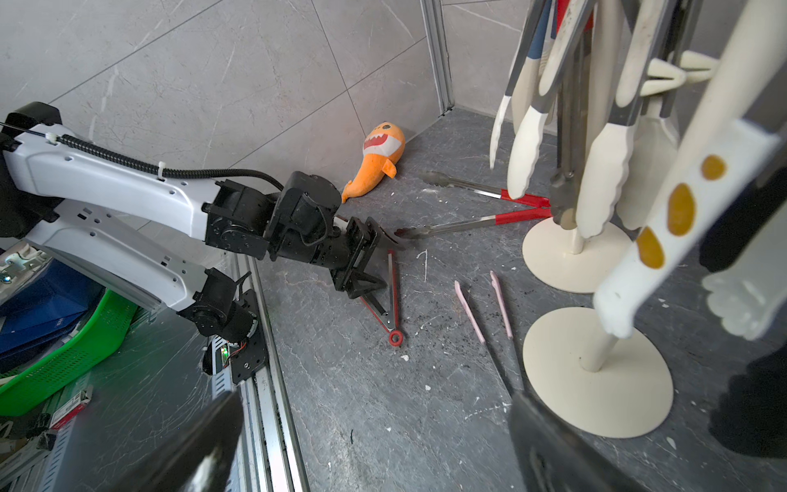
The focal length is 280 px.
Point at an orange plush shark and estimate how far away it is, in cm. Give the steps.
Location: (383, 144)
Endpoints: (363, 161), (395, 175)
Span in the image = √((395 − 363)² + (175 − 161)²) = 35 px
Real span ≈ 8.7 cm
Distance from the camera = focal length × real span ÷ span in the image = 280 × 8.7 ÷ 35 = 69.6 cm
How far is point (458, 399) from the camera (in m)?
0.358
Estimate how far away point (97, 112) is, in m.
0.534
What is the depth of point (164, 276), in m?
0.406
